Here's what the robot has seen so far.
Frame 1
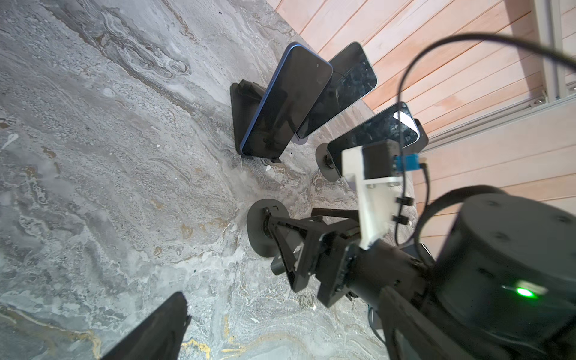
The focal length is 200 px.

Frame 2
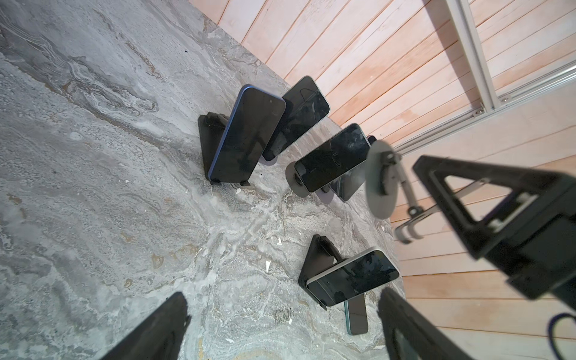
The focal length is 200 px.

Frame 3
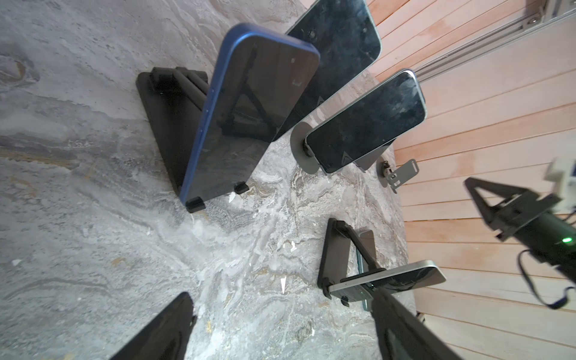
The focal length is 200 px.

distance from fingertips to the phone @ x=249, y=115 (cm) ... 10.2
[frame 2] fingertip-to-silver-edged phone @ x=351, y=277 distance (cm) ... 28.7
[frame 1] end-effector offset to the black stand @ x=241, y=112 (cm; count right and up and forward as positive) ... [-6.2, 4.1, 28.3]
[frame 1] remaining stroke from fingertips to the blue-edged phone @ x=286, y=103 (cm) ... 21.0
